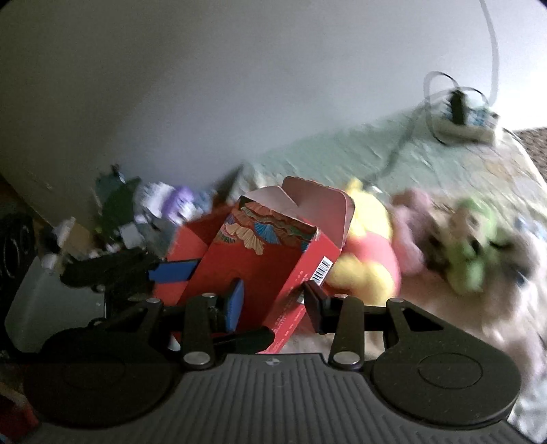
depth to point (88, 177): 108 centimetres
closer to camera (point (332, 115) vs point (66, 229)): Point (332, 115)
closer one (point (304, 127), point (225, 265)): Point (225, 265)
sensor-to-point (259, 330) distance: 13 centimetres
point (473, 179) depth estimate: 37 centimetres
